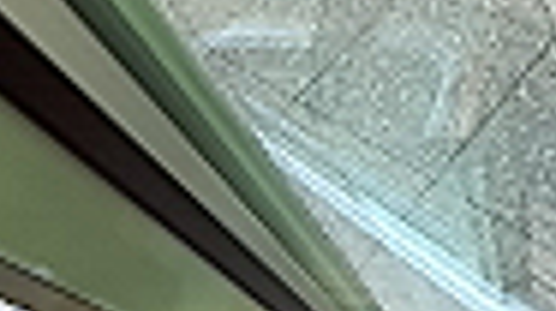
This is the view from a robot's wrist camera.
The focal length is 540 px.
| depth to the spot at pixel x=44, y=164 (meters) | 0.184 |
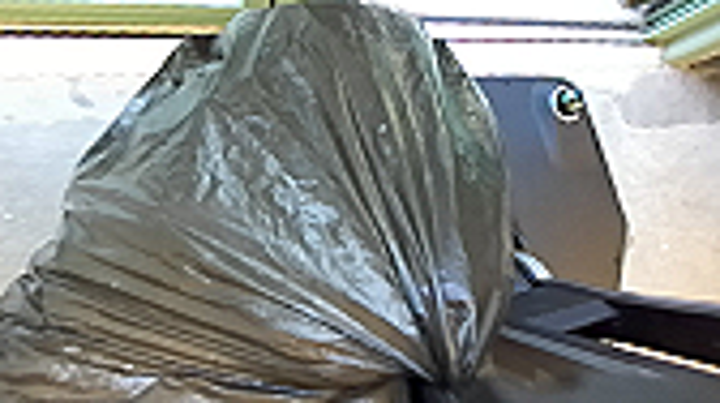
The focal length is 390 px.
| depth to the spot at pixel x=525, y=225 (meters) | 0.538 |
